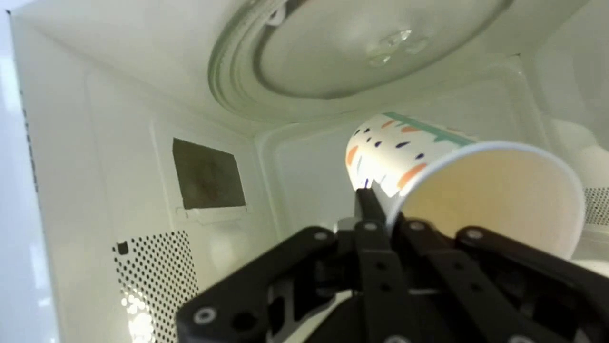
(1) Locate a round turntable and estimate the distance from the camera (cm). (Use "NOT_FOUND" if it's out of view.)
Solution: x=328, y=56, 24.4 cm
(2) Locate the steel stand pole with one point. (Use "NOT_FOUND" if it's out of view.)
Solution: NOT_FOUND
